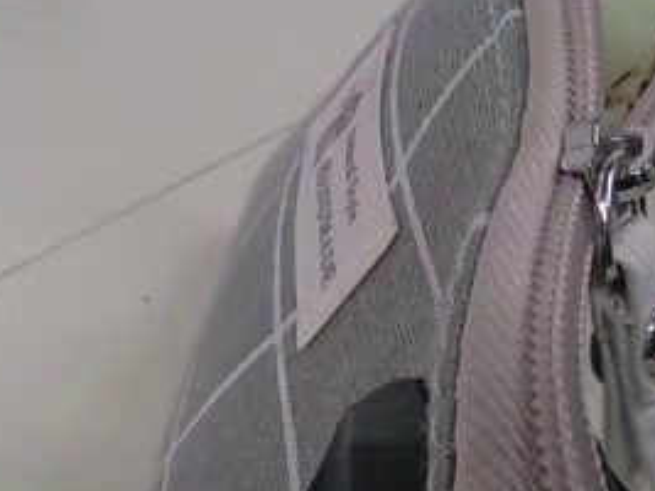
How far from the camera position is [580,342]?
2.74 inches

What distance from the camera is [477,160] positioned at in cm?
10.7

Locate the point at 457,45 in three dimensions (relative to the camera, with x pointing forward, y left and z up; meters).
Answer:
(0.127, -0.017, 0.026)

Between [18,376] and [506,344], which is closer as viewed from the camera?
[506,344]

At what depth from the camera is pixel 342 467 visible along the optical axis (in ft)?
0.242

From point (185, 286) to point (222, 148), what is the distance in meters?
0.078

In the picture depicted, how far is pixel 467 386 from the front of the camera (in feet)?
0.223

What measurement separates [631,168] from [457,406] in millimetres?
32

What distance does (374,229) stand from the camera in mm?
123

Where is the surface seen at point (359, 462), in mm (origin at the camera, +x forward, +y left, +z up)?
(73, -2, -17)

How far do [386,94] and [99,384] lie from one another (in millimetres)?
116

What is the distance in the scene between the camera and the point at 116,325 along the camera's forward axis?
24.3 cm

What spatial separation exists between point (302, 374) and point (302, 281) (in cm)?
1.5

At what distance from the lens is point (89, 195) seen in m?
0.306

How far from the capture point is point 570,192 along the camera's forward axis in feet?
0.273

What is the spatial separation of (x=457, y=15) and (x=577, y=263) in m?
0.065

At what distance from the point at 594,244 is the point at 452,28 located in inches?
2.32

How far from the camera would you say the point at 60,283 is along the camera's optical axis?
265mm

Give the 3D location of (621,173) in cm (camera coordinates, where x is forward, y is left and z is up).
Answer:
(8.6, -2.6, 0.6)
